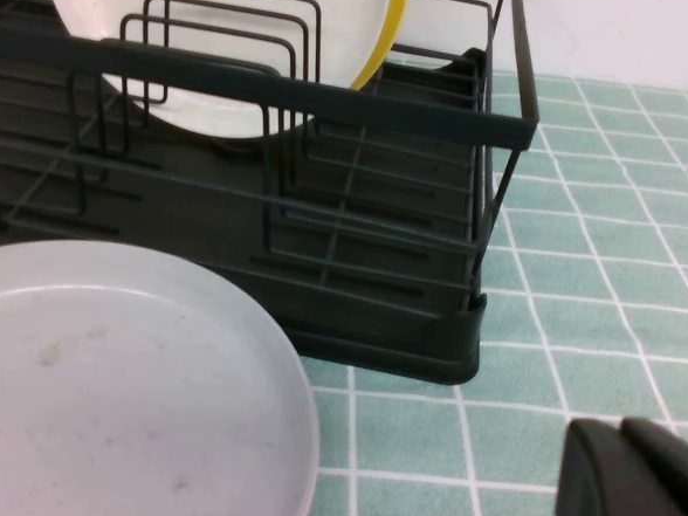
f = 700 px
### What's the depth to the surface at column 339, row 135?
Approximately 0.451 m.

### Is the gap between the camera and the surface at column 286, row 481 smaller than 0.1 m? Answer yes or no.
No.

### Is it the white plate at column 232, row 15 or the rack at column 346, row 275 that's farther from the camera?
The white plate.

